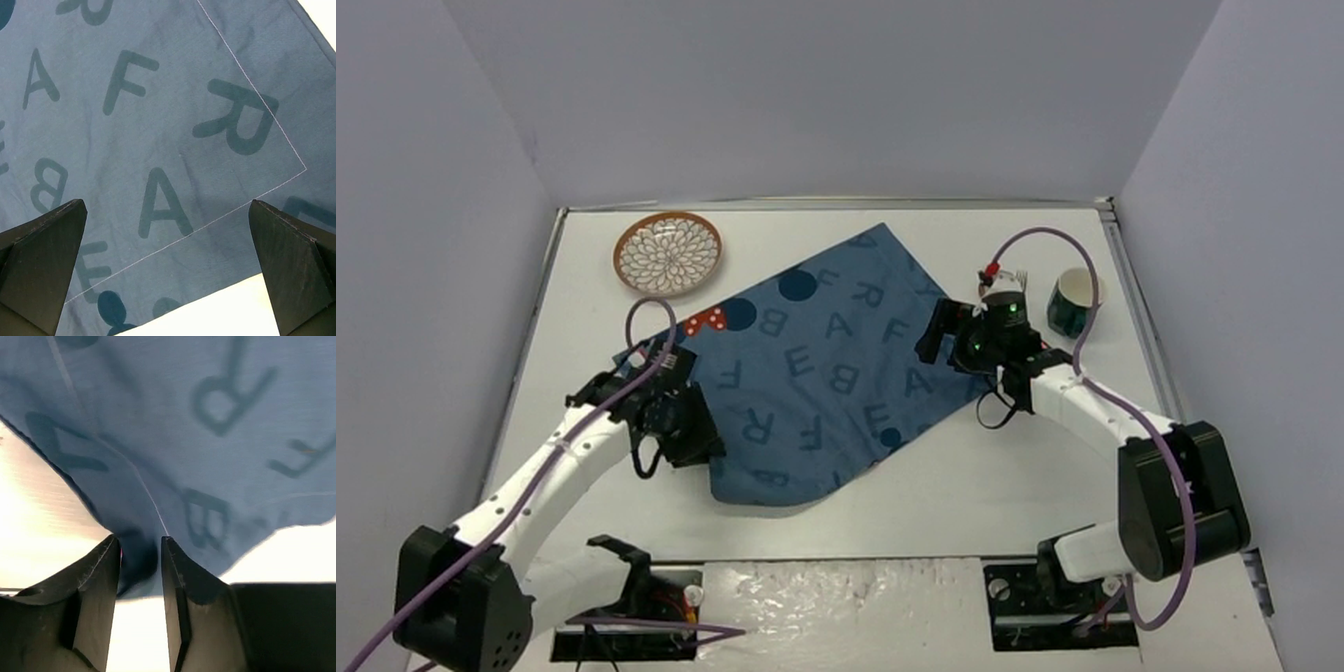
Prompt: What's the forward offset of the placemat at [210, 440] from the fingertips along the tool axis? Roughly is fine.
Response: Roughly 89 mm

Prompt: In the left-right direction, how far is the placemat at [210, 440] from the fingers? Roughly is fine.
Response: Right by 50 mm

